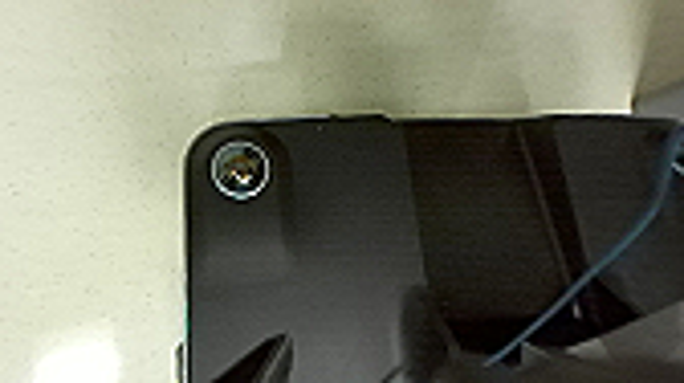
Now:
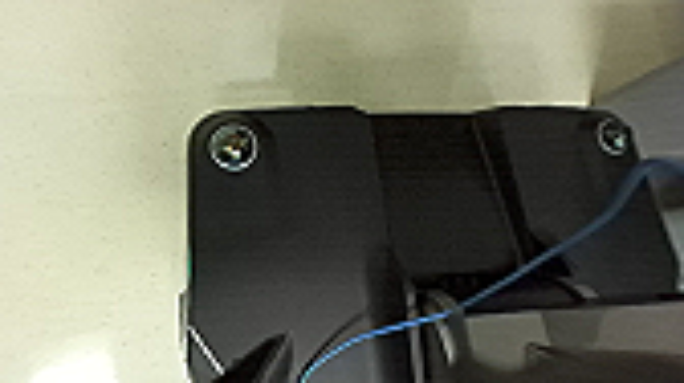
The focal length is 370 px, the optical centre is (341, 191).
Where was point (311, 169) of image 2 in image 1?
[333, 194]
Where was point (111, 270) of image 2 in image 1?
[103, 288]
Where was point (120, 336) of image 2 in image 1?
[113, 360]
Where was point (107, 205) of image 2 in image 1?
[97, 214]
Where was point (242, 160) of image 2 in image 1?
[250, 188]
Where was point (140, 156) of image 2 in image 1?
[132, 158]
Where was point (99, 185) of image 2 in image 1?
[87, 191]
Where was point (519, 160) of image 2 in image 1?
[576, 181]
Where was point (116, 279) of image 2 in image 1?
[107, 297]
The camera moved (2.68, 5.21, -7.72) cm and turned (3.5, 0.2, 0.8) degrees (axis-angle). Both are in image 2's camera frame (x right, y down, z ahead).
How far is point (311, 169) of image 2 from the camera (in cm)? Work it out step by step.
Same point in image 1: (333, 194)
Lens distortion: small
With the camera's turn undone = (333, 194) rotated by (-3.5, -0.2, -0.8) degrees = (332, 217)
Shift in y = 217 - 169 = 48 px
Pixels from centre = 217 - 191 = 26 px
Depth = (focal length × move down - pixels from centre × move ahead) / shift = (370 × 5.21 - 26 × (-7.72)) / 48 = (1927.7 - (-200.72)) / 48 = 2128.42 / 48 = 44.3 cm
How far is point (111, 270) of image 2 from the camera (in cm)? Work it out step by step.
Same point in image 1: (103, 288)
Lens distortion: small
With the camera's turn undone = (103, 288) rotated by (-3.5, -0.2, -0.8) degrees = (98, 316)
Shift in y = 316 - 270 = 46 px
Pixels from centre = 316 - 191 = 125 px
Depth = (focal length × move down - pixels from centre × move ahead) / shift = (370 × 5.21 - 125 × (-7.72)) / 46 = (1927.7 - (-965)) / 46 = 2892.7 / 46 = 62.9 cm
